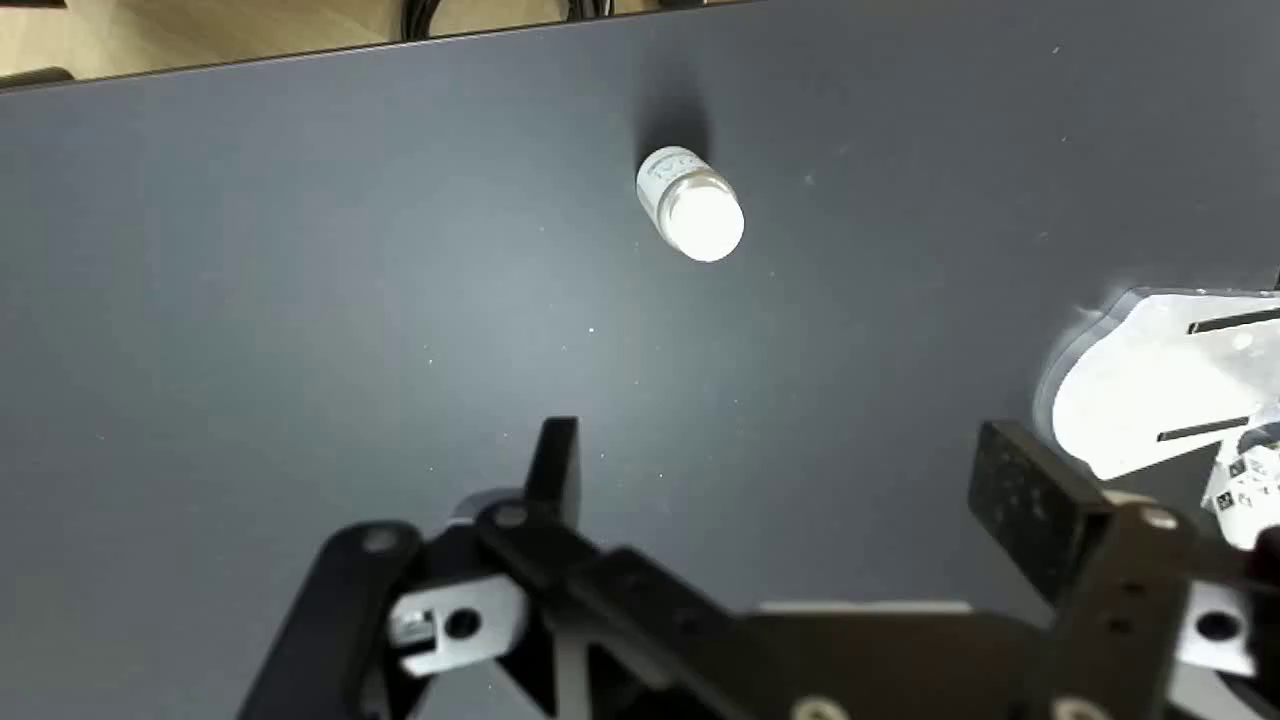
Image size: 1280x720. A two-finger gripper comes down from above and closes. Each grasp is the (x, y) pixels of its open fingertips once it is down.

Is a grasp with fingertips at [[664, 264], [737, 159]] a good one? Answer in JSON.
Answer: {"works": true}

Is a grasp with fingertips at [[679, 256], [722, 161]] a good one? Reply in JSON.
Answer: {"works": true}

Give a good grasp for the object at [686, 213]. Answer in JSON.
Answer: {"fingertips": [[650, 247], [737, 169]]}

